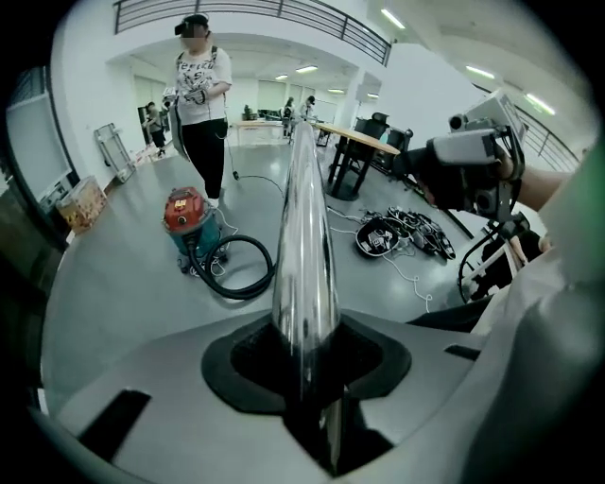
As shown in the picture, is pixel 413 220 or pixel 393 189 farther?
pixel 393 189

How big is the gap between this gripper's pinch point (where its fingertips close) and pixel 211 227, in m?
0.909

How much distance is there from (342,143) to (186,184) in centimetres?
209.6

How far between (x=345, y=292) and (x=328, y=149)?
3.810m

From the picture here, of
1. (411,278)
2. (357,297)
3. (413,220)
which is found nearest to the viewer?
(357,297)

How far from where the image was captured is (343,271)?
3.384 feet

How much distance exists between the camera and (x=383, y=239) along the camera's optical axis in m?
1.096

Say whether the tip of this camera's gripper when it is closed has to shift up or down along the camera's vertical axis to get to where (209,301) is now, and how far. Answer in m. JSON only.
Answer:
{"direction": "down", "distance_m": 0.317}

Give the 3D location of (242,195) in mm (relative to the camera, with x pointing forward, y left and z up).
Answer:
(1468, 656, 480)

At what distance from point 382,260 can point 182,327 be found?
153.3 cm

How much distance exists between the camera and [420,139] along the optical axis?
2314mm

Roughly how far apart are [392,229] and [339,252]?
601 millimetres

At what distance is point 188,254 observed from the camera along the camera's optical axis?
24.74 inches

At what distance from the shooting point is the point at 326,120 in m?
5.351

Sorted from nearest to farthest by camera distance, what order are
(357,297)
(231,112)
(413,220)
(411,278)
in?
(357,297) < (411,278) < (413,220) < (231,112)

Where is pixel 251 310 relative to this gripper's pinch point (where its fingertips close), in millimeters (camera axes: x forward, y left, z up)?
(638, 298, -359)

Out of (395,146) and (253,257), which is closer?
(253,257)

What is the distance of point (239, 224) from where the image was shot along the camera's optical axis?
1174 millimetres

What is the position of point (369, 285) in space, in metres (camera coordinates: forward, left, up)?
(0.987, -0.499, -0.345)

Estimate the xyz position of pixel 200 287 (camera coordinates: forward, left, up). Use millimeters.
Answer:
(765, 637, -308)

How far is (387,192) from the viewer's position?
2254 mm

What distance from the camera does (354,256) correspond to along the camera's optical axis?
114.8 cm

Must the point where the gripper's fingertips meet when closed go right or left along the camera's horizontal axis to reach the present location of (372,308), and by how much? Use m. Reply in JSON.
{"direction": "right", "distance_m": 0.475}

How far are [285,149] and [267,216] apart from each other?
7.836ft

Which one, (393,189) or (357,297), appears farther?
(393,189)

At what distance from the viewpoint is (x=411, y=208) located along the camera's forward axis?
2.062 meters

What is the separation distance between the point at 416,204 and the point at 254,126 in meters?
3.728
